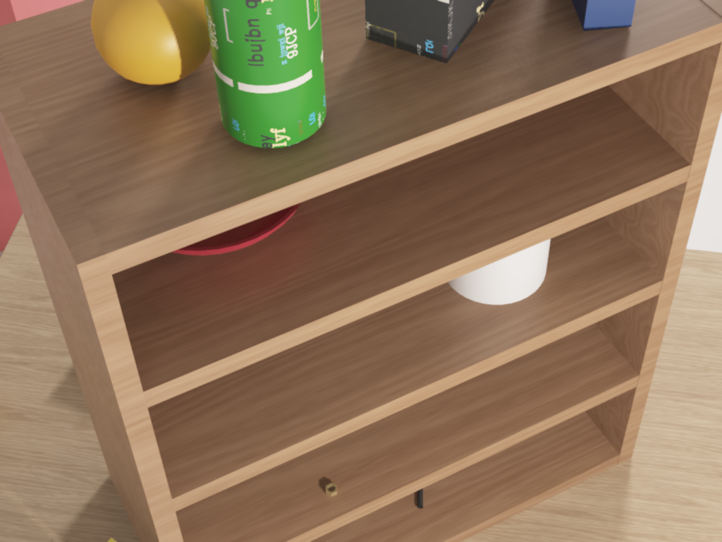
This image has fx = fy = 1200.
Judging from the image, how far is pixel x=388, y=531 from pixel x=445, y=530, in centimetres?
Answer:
5.6 centimetres
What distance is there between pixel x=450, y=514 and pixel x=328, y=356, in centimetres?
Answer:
28.8 centimetres
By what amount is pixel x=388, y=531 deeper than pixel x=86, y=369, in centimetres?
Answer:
21.5 centimetres
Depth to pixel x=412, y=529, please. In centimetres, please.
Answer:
116.7 centimetres
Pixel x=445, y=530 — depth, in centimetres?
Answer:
116.6 centimetres
